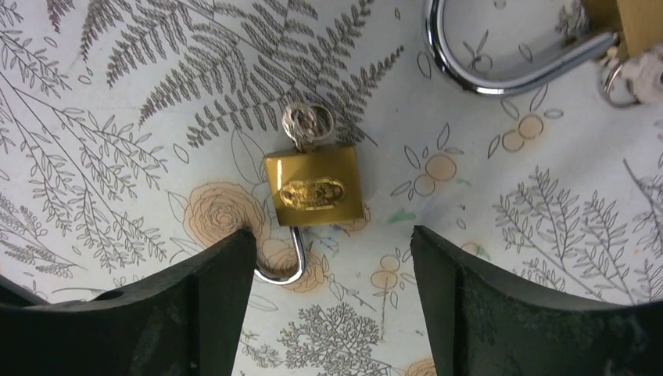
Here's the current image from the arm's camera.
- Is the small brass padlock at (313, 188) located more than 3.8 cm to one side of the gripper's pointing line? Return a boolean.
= False
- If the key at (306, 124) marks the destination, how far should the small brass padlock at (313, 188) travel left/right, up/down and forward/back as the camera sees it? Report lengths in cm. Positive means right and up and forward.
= -0.3, 2.5, 0.3
